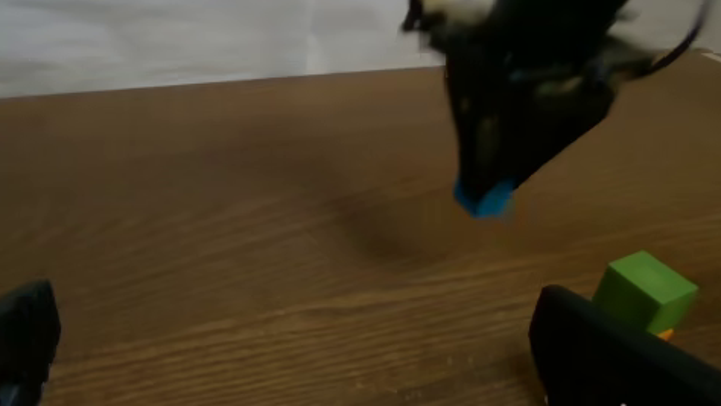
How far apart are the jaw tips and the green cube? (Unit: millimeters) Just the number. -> 225
